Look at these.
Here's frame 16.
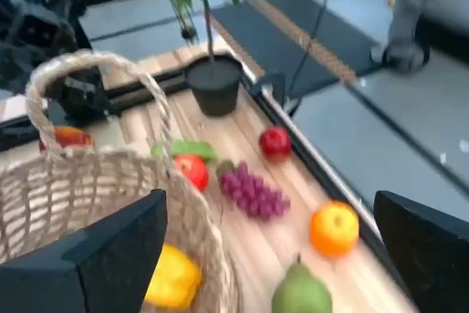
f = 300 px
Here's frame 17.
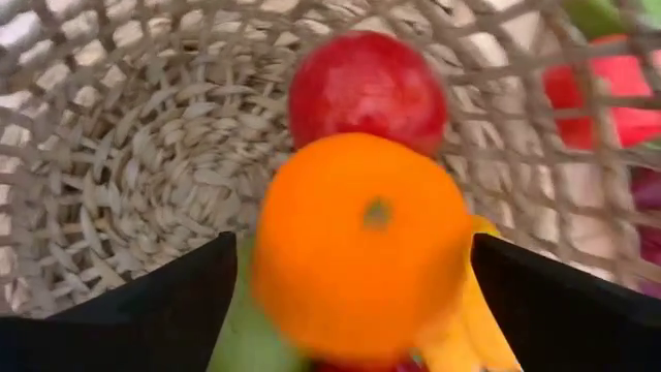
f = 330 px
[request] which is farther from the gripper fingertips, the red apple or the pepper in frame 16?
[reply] The red apple.
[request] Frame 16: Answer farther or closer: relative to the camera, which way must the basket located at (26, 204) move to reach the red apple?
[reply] Farther.
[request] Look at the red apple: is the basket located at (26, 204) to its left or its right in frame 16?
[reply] Left.
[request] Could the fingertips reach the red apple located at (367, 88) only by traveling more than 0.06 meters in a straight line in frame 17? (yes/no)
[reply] Yes.
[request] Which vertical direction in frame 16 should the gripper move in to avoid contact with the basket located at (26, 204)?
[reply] Up.
